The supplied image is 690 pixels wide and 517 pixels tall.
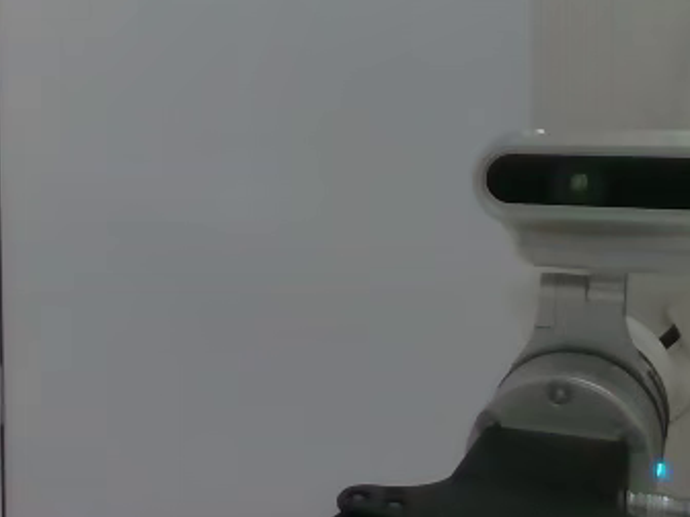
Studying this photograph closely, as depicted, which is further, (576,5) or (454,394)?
(576,5)

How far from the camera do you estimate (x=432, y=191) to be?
839 mm

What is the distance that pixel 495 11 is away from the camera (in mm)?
829

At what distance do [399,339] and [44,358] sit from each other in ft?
0.83

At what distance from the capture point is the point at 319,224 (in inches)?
33.45

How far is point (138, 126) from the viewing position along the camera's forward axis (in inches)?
34.06

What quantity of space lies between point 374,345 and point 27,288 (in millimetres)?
252

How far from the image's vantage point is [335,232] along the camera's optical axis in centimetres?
84.8

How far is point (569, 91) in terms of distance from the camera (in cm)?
124.3

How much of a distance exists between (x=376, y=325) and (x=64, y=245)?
9.00 inches

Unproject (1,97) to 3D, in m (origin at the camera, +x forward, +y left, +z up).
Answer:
(0.878, 0.246, 0.116)

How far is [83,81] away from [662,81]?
0.71 m

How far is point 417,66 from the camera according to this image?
0.84 meters

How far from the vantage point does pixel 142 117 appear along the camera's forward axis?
0.86 meters

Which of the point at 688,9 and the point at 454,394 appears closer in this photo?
the point at 454,394

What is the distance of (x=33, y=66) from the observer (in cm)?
87.4

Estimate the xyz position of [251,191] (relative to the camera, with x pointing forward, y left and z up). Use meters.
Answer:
(0.855, 0.064, 0.046)

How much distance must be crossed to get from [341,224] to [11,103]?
0.835 feet

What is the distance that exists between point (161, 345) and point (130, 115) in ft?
0.54

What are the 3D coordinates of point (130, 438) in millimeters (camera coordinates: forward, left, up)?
(877, 151, -127)

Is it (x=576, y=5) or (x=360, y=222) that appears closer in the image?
(x=360, y=222)
